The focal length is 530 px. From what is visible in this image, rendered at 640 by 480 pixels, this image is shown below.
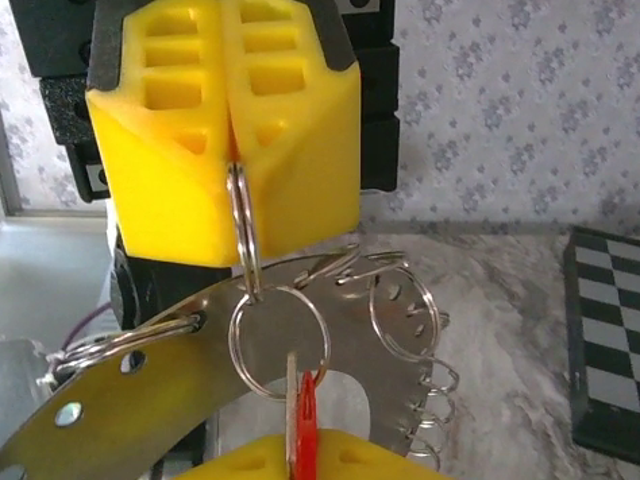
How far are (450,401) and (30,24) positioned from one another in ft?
1.396

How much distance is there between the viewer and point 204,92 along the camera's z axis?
9.4 cm

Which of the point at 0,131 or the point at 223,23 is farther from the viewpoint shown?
the point at 0,131

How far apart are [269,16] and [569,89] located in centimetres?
72.8

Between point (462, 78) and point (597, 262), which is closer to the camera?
point (597, 262)

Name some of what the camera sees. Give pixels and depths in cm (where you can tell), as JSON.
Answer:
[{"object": "keyring", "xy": [281, 343]}, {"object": "key", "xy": [304, 457], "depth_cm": 6.8}, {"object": "curved metal band", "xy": [65, 418]}]

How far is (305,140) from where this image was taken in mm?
89

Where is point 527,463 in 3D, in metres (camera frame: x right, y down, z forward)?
(0.167, 0.181, 0.424)

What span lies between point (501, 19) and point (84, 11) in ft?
2.143

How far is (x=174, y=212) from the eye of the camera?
8.9cm

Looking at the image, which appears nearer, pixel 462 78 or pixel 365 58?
pixel 365 58

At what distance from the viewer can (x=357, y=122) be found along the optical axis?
0.330 feet

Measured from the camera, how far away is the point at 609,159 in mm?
803

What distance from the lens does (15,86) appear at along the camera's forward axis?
24.73 inches

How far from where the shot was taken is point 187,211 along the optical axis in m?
0.087

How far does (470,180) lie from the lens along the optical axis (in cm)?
78.6

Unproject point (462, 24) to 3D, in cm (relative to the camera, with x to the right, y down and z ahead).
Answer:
(17.7, -26.8, 67.3)

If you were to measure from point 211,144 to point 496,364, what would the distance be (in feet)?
1.640
